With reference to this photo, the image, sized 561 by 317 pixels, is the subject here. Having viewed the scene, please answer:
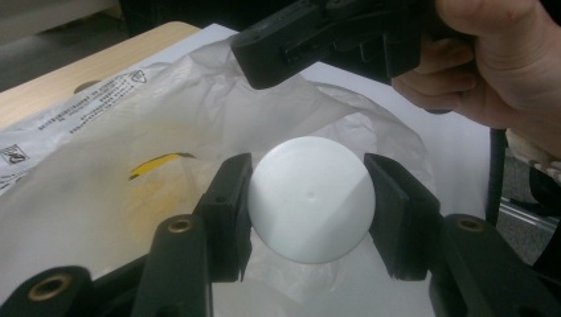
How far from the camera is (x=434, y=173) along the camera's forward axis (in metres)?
0.332

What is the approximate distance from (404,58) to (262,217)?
111mm

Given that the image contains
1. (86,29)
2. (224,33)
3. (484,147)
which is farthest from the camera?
(86,29)

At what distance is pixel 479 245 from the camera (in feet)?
0.189

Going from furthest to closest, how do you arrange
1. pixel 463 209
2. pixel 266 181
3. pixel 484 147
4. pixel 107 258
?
1. pixel 484 147
2. pixel 463 209
3. pixel 107 258
4. pixel 266 181

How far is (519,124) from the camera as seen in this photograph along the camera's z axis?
0.593ft

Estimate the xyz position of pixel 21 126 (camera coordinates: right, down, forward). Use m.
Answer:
(-0.252, -0.031, 0.278)

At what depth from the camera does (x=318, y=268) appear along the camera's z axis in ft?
0.781

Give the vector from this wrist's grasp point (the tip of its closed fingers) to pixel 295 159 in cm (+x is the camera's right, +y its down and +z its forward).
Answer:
(-0.6, -0.6, -3.4)

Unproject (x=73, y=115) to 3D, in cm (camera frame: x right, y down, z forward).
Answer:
(-22.0, -4.5, 30.4)

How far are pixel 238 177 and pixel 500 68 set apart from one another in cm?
15.1

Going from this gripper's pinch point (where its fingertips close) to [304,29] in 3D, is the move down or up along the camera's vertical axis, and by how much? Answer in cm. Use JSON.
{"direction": "up", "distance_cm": 5.9}

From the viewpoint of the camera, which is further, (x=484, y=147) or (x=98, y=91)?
(x=484, y=147)

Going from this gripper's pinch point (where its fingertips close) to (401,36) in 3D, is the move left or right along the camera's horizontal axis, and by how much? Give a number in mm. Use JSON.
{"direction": "right", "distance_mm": 45}

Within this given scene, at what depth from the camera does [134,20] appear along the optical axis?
4.733ft

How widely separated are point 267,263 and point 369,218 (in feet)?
0.590

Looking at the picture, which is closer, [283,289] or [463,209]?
[283,289]

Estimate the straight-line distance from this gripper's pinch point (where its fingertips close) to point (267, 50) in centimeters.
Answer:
5.3

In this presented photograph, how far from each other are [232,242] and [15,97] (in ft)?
1.541

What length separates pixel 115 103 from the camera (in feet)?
1.075

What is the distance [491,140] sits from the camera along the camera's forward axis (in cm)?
38.6

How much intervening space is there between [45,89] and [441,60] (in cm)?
48.2

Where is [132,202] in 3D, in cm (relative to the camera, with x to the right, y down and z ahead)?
(-12.8, 3.9, 24.9)

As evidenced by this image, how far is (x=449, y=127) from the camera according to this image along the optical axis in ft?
1.305

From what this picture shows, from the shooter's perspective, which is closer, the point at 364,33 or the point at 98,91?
the point at 364,33

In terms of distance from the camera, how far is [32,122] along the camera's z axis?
28.5 cm

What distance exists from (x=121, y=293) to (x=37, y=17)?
5.567ft
